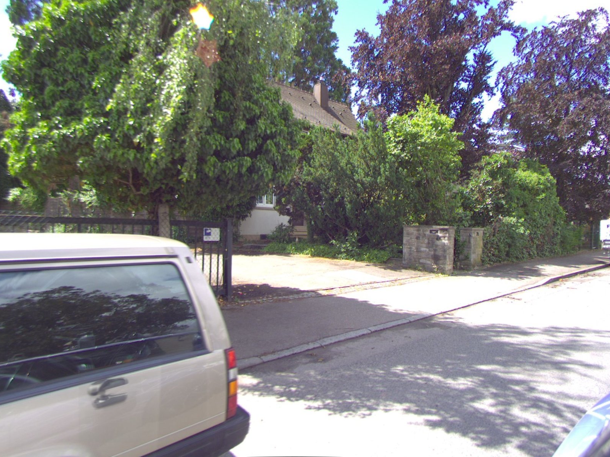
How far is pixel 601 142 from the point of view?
20.3 m

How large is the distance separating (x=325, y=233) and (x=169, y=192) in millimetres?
8963

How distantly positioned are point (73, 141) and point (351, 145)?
994 centimetres

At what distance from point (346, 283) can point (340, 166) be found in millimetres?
4499

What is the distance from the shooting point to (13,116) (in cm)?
497

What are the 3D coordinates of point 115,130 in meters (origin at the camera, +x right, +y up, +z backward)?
(-2.29, 1.14, -4.51)

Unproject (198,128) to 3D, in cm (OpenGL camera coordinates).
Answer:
(-118, 107, -417)

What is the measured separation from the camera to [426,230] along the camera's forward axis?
11682mm

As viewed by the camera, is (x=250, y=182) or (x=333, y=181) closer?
(x=250, y=182)

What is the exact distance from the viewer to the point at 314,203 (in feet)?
49.7

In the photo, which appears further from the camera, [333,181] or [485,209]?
[485,209]

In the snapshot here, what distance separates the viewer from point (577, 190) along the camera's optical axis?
2008cm

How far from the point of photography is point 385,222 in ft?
42.0

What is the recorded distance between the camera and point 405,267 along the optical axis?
11516 millimetres

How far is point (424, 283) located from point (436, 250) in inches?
95.6

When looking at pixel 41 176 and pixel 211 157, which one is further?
pixel 41 176

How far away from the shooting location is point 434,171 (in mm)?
11846

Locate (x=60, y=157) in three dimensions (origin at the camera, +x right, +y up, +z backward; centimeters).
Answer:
(-321, 89, -489)

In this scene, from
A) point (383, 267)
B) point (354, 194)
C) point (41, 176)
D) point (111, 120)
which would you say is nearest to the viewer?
point (111, 120)

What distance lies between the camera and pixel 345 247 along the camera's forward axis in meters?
13.3

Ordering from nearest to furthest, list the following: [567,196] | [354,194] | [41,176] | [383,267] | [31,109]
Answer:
[31,109] → [41,176] → [383,267] → [354,194] → [567,196]

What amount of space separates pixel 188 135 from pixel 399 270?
326 inches

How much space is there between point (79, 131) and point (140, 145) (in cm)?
91
